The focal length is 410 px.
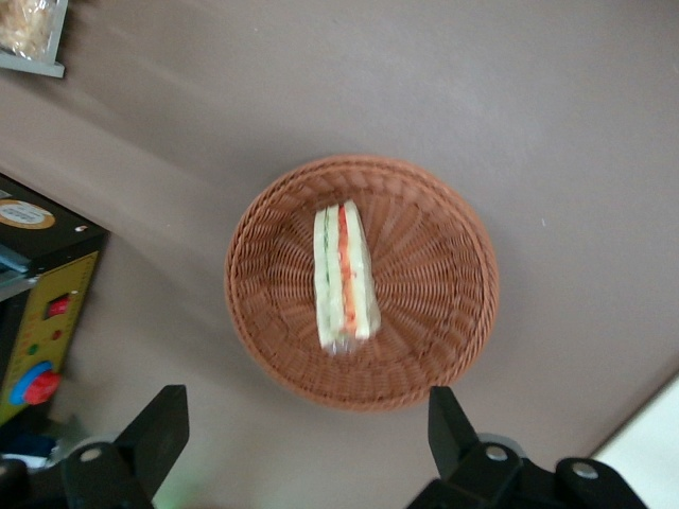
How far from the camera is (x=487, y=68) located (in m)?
0.408

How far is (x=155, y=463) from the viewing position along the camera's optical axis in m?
0.122

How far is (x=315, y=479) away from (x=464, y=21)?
1.980ft

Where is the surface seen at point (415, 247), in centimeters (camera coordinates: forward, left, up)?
(45.6, -8.1, 1.4)

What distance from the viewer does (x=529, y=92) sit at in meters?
0.411

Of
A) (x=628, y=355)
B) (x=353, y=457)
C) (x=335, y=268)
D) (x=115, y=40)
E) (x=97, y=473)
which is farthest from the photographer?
(x=353, y=457)

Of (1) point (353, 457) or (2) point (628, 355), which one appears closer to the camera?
(2) point (628, 355)

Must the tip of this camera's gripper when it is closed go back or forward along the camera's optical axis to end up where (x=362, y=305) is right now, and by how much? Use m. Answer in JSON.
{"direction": "forward", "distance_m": 0.215}

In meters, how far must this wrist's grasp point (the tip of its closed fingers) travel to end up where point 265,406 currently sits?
0.435

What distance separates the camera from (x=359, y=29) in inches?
16.16

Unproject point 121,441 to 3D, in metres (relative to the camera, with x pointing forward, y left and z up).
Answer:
(0.113, 0.061, -0.050)

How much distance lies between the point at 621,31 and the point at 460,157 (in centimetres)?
18.1

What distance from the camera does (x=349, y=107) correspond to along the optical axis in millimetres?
434

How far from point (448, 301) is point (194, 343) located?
1.085 feet

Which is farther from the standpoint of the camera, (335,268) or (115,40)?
(115,40)

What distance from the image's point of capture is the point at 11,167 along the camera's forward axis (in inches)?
19.50

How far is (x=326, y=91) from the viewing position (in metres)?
0.431

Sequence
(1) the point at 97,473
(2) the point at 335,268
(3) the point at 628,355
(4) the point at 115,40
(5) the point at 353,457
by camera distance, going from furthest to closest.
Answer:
1. (5) the point at 353,457
2. (3) the point at 628,355
3. (4) the point at 115,40
4. (2) the point at 335,268
5. (1) the point at 97,473

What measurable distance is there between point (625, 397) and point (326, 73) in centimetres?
51.7

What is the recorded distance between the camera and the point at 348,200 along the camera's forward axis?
1.485ft

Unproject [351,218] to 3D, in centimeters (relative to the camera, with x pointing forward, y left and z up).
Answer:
(41.9, -0.9, 4.2)

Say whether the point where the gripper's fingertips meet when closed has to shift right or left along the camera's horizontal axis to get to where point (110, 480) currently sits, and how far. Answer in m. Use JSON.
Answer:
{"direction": "left", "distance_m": 0.039}

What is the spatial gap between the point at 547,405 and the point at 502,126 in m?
0.346

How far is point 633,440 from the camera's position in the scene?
0.511 metres

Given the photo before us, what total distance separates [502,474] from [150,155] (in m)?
0.489

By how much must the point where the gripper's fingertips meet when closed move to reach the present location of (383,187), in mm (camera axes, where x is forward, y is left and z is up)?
(269, -55, 129)
